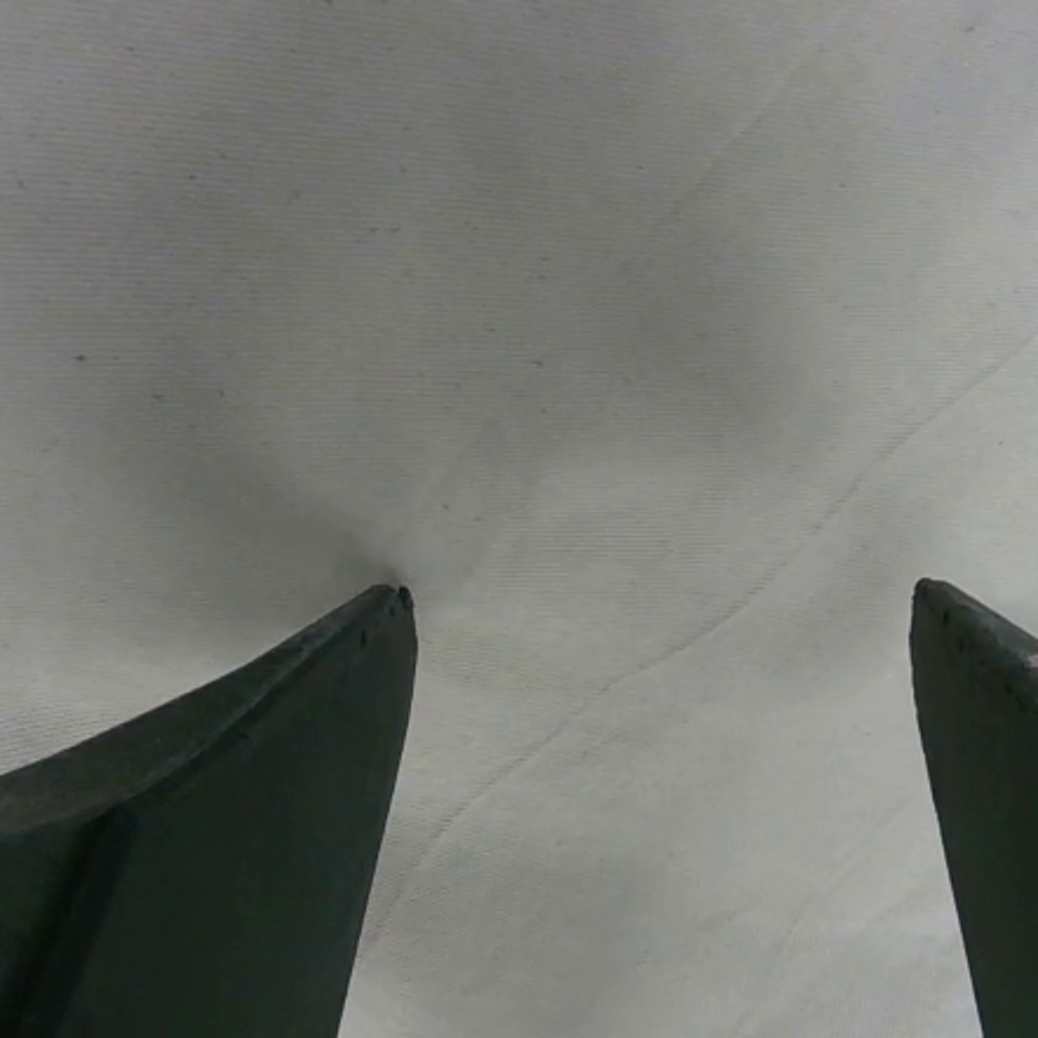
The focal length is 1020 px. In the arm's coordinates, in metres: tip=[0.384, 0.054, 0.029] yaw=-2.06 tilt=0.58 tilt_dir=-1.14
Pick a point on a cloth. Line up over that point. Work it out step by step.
Cloth: pixel (630, 273)
Spot straight below the gripper: (621, 553)
Error right in the picture ≈ 0.002 m
Error up in the picture ≈ 0.046 m
Picture right, in the arm's axes = (cos(yaw), sin(yaw)) = (cos(-2.06), sin(-2.06)) = (-0.470, -0.883)
Picture up, in the arm's axes = (-sin(yaw), cos(yaw)) = (0.883, -0.470)
Move = error right * picture right + error up * picture up = 0.002 * (-0.470, -0.883) + 0.046 * (0.883, -0.470) = (0.040, -0.023) m
New position = tip + move = (0.384, 0.054) + (0.040, -0.023) = (0.424, 0.031) m
Distance to move = sqrt(0.040^2 + (-0.023)^2) = 0.046 m
Lined up to begin with (within 0.02 m)? 0.046 >= 0.02, so no
